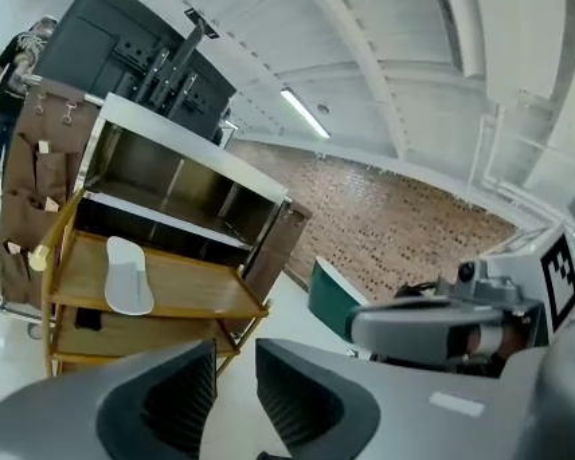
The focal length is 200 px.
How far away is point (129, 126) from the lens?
1.437 feet

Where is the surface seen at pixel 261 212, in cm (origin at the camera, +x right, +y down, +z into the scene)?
(-12.4, -8.5, 97.3)

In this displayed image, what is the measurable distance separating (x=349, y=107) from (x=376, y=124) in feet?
1.60

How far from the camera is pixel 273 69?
298.1 centimetres

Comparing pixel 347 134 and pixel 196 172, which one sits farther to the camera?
pixel 347 134

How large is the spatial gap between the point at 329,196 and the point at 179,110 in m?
2.95

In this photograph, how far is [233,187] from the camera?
118.7 centimetres

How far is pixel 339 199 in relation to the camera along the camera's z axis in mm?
3540

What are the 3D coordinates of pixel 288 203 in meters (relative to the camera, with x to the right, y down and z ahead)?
(0.005, -0.124, 0.946)

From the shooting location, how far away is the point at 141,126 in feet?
1.51

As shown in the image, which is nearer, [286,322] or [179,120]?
[179,120]

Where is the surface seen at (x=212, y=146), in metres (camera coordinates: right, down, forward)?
(-0.238, -0.285, 0.625)

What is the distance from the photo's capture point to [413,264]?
2634 millimetres

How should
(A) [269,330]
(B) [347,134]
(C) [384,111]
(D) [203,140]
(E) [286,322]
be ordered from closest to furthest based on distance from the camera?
(D) [203,140] → (A) [269,330] → (E) [286,322] → (C) [384,111] → (B) [347,134]

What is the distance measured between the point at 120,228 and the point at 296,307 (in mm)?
2256

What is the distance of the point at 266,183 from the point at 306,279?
281.3cm

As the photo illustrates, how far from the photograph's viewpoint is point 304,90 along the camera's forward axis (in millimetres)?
3215

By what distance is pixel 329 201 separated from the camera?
3.62 metres

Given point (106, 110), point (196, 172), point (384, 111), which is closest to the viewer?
point (106, 110)

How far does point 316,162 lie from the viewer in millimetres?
4082

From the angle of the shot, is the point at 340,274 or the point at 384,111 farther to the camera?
the point at 340,274

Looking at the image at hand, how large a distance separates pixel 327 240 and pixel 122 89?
322.0cm

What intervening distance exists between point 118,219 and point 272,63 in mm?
3405
